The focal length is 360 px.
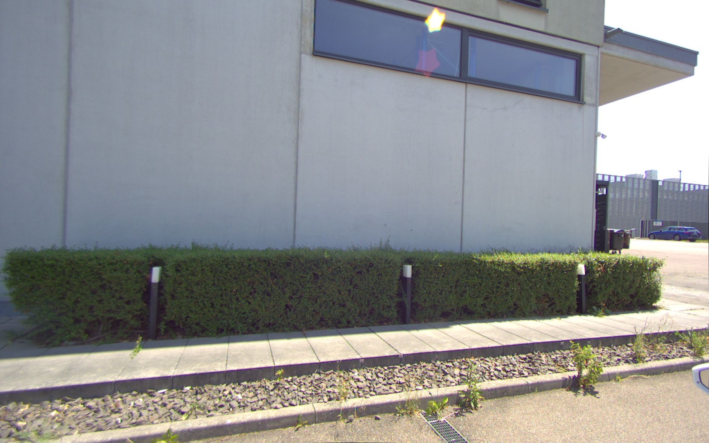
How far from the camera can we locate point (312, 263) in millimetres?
4306

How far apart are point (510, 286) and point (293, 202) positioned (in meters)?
3.33

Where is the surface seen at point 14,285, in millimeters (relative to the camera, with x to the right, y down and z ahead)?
(-3182, 548, 3379)

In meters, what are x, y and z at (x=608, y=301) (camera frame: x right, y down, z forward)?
(4.17, 1.23, 6.03)

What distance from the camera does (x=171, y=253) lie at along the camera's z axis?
14.3 feet

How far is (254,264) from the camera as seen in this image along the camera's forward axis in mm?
4054

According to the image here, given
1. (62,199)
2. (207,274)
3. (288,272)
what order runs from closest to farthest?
(207,274)
(288,272)
(62,199)

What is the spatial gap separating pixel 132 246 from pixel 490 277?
4.81 meters

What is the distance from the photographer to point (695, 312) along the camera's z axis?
5653 mm

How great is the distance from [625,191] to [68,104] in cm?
6971

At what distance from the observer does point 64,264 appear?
352cm

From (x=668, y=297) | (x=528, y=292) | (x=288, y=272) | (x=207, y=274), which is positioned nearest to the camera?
(x=207, y=274)

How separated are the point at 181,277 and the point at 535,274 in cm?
470

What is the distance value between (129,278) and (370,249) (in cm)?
271

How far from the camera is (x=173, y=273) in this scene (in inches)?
150

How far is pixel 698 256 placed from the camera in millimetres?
16654

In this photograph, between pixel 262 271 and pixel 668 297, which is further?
pixel 668 297

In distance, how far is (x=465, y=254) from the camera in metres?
6.00

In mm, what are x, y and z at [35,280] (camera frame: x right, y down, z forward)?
(-3069, 520, 3471)

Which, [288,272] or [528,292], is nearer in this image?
[288,272]

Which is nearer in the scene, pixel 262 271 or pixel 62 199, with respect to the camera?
pixel 262 271

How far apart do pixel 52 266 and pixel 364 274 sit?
3.16m

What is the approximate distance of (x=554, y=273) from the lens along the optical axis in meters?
5.42
